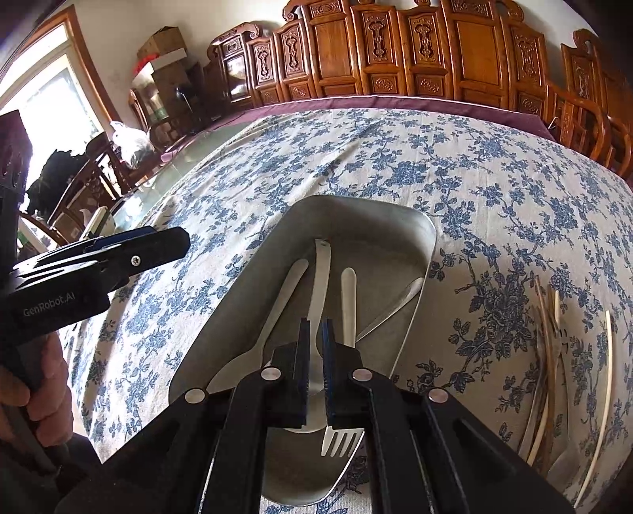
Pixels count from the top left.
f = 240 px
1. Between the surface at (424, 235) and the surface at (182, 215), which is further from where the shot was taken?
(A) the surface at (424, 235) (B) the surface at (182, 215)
B
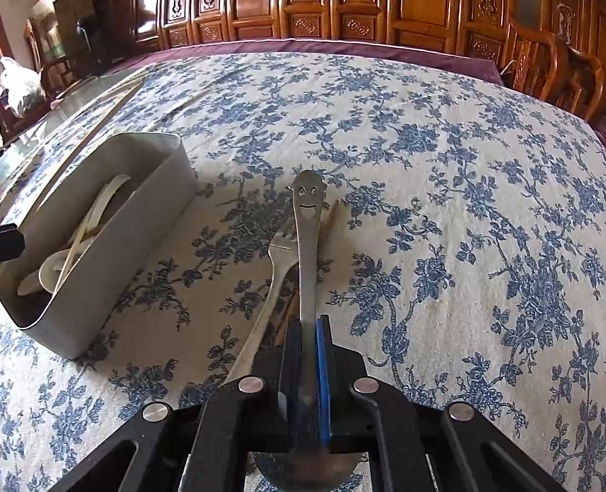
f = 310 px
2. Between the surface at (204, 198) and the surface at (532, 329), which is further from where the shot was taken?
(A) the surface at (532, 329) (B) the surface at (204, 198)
B
